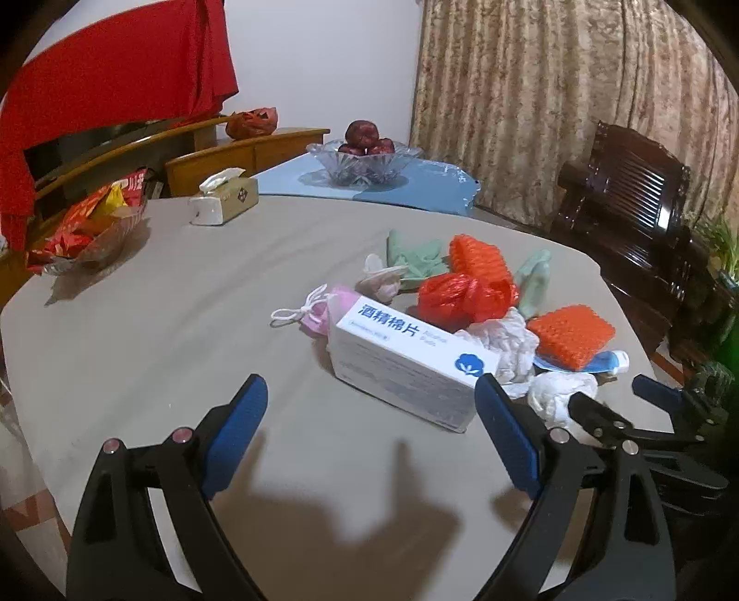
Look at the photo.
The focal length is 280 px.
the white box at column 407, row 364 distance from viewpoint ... 161mm
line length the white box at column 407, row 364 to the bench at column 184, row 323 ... 224mm
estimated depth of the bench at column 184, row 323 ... 241mm
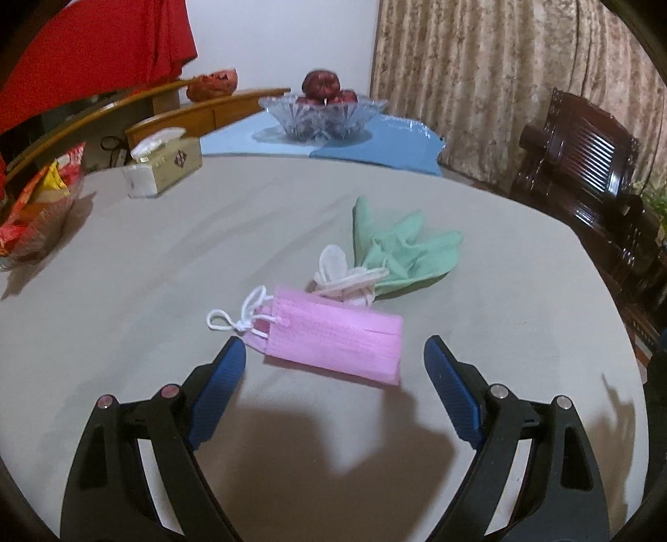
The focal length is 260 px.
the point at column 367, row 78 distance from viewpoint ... 1821mm
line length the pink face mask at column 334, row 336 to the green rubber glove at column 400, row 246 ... 101mm
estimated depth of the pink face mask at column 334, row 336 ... 128mm
